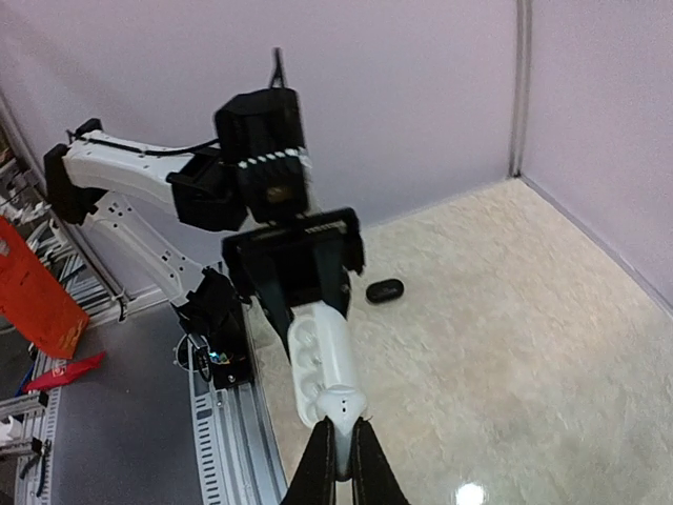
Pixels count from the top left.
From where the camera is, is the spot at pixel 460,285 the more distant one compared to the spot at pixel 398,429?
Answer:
Yes
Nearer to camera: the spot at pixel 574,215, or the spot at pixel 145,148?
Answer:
The spot at pixel 145,148
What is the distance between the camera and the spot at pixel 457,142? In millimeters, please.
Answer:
Roughly 762 mm
